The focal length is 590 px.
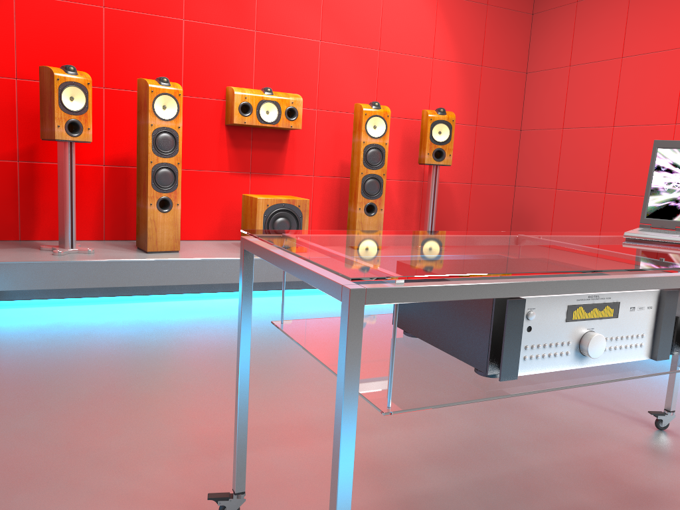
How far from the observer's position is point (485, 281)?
92 centimetres

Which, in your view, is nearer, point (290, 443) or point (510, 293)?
point (510, 293)

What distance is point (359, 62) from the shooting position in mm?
4543

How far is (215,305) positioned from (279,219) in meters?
0.75

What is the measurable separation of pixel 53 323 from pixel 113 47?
1.91 meters

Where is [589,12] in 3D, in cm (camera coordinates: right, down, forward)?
(195, -190, 461)

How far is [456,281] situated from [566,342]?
1.01 ft

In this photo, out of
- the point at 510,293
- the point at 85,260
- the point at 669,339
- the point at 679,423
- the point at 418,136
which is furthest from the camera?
the point at 418,136

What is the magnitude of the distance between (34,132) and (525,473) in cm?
345

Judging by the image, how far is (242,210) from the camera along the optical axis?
4054 millimetres

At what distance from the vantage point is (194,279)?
11.4 ft

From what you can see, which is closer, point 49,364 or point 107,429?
point 107,429

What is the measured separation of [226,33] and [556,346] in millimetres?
3668

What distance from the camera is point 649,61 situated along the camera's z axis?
4.15 m

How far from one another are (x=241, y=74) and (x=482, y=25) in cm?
216

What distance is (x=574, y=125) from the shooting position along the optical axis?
15.6 feet

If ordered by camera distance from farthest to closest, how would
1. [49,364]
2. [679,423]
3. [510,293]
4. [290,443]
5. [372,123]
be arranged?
[372,123]
[49,364]
[679,423]
[290,443]
[510,293]

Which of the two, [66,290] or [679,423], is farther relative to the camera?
[66,290]

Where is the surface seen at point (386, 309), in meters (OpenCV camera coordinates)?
(0.28, 0.33, 3.55)

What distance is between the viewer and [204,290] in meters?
3.71

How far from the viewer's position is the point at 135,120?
3928 millimetres

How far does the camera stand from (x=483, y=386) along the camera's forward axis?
101 cm

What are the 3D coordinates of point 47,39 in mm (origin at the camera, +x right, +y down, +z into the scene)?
(-1808, -1332, 3640)
